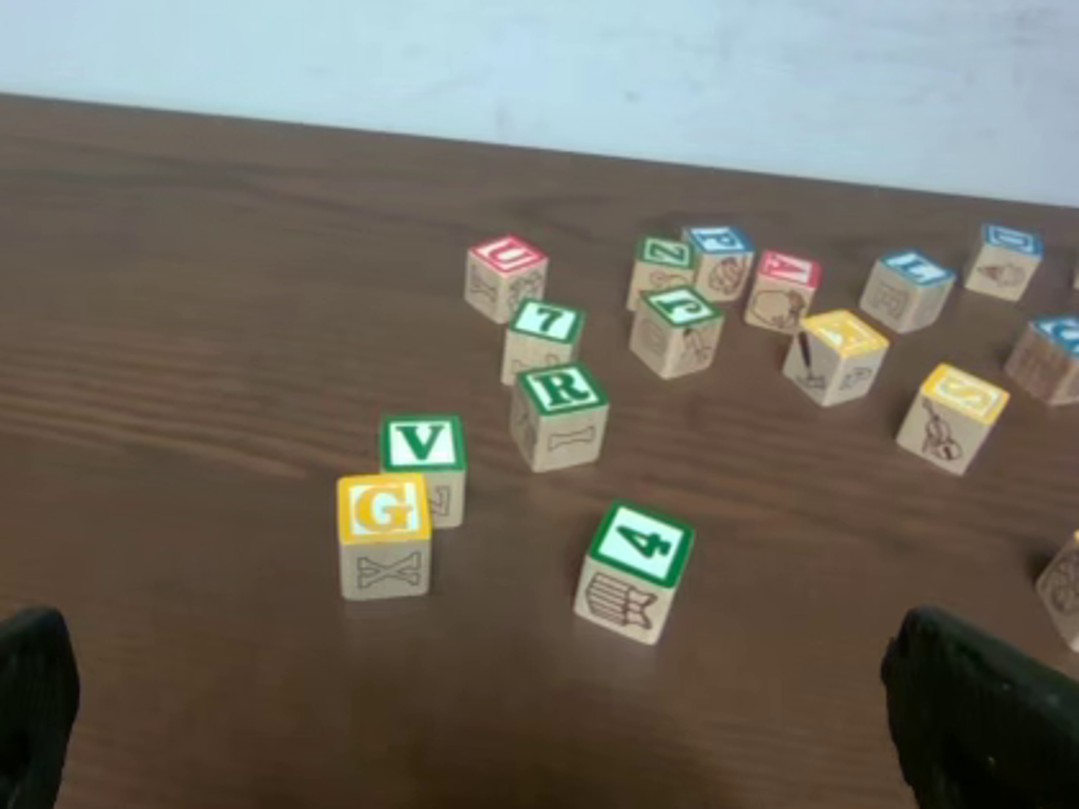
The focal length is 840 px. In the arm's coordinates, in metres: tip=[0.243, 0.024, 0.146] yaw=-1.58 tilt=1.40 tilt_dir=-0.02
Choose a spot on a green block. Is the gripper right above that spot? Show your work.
Green block: at (640, 540)
Spot straight below the gripper: below the image
Offset right in the image ≈ 0.065 m
Offset up in the image ≈ 0.131 m
Image right, in the arm's axes = (cos(yaw), sin(yaw)) = (cos(-1.58), sin(-1.58)) = (-0.009, -1.000)
Image up, in the arm's axes = (-sin(yaw), cos(yaw)) = (1.000, -0.009)
Move = offset right * image right + offset up * image up = 0.065 * (-0.009, -1.000) + 0.131 * (1.000, -0.009) = (0.130, -0.066) m
New position = tip + move = (0.243, 0.024) + (0.130, -0.066) = (0.373, -0.042) m
Length of the move = sqrt(0.130^2 + (-0.066)^2) = 0.146 m
Lined up (within 0.02 m)? 0.146 >= 0.02, so no
